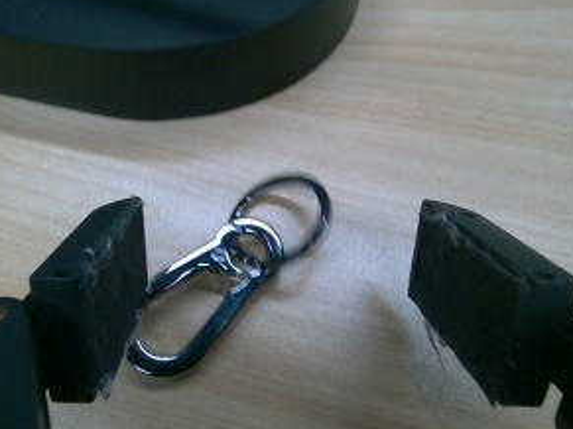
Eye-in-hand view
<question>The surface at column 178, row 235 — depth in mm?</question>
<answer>120 millimetres</answer>
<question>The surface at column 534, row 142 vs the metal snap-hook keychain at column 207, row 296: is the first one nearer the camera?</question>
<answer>nope</answer>
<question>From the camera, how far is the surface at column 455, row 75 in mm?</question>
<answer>157 millimetres</answer>
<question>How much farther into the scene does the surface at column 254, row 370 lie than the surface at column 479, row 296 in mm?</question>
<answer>27 millimetres</answer>
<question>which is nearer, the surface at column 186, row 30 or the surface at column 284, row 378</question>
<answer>the surface at column 284, row 378</answer>
